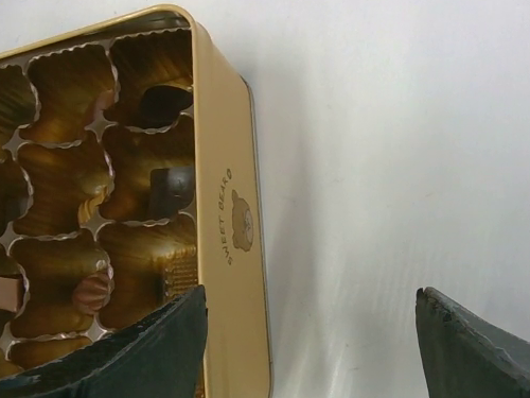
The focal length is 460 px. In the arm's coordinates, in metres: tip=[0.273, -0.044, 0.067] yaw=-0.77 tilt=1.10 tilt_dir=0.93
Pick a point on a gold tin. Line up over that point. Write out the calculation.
Gold tin: at (24, 254)
Where the gripper would land: (347, 307)
Error right in the picture ~ -0.139 m
Error up in the picture ~ 0.023 m
Picture right, in the arm's axes = (cos(yaw), sin(yaw)) = (cos(-0.77), sin(-0.77)) = (0.718, -0.696)
Picture up, in the arm's axes = (-sin(yaw), cos(yaw)) = (0.696, 0.718)
Move = error right * picture right + error up * picture up = -0.139 * (0.718, -0.696) + 0.023 * (0.696, 0.718) = (-0.084, 0.113) m
Target = tip + move = (0.273, -0.044) + (-0.084, 0.113) = (0.189, 0.069) m
Distance to move = sqrt((-0.084)**2 + 0.113**2) = 0.141 m
Already lined up (within 0.02 m)? 0.141 >= 0.02, so no
